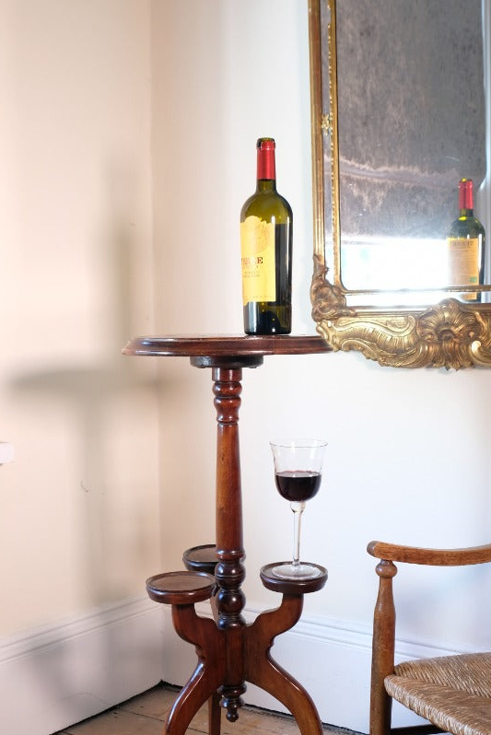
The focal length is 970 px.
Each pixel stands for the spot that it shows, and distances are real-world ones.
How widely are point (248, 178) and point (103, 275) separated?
43 centimetres

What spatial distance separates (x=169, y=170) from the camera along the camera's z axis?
2.57 m

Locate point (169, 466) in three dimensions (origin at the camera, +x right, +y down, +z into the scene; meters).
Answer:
(-0.20, 0.27, 2.60)

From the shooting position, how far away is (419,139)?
82.3 inches

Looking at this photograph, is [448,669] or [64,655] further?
[64,655]

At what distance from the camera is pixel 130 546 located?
253 centimetres

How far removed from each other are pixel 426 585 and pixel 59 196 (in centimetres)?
125

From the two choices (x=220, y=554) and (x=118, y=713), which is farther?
(x=118, y=713)

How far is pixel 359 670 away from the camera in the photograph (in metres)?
2.26

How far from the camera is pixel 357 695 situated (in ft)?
7.39

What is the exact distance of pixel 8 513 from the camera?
220 centimetres

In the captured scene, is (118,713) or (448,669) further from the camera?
(118,713)

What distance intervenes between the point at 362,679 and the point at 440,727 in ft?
2.64

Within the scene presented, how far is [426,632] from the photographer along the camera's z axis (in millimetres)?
2176

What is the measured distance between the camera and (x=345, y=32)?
2.19 m

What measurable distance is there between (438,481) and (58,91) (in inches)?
49.7

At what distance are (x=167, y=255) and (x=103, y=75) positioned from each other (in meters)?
0.47

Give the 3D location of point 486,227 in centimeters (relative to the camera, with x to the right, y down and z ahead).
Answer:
(49, -29, 200)

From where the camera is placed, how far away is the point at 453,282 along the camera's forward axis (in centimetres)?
205

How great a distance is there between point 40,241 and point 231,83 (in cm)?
62

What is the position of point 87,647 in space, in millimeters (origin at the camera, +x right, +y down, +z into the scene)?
(-391, 692, 2366)
